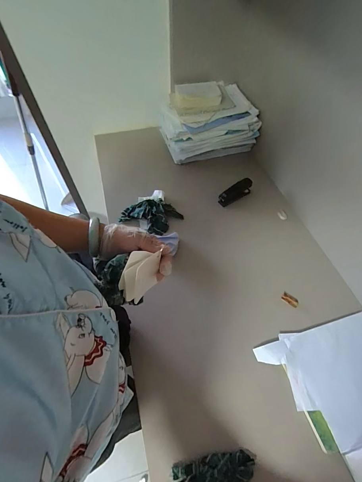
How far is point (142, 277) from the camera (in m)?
0.390
